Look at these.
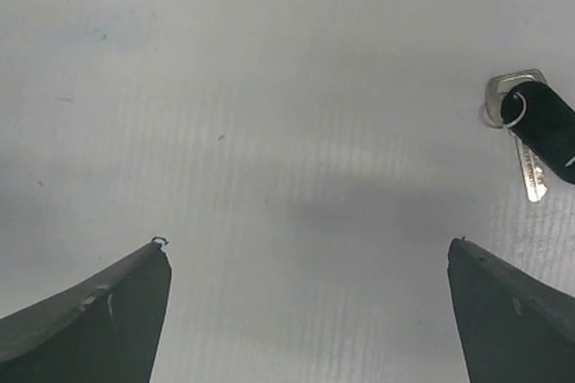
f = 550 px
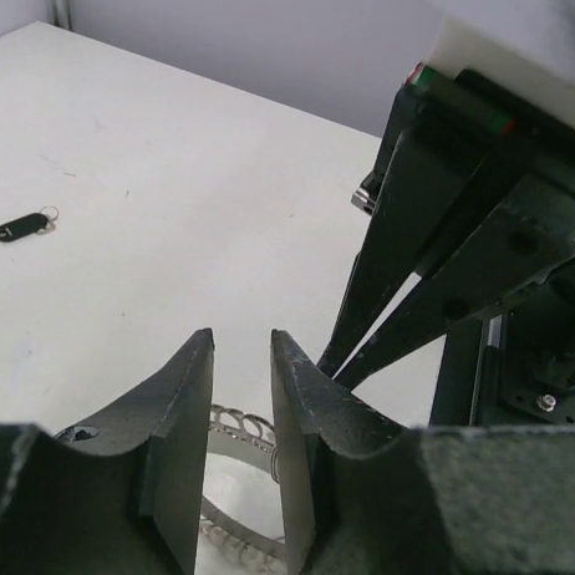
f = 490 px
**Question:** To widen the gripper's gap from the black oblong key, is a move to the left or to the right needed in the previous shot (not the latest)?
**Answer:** left

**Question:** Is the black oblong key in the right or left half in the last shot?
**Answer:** left

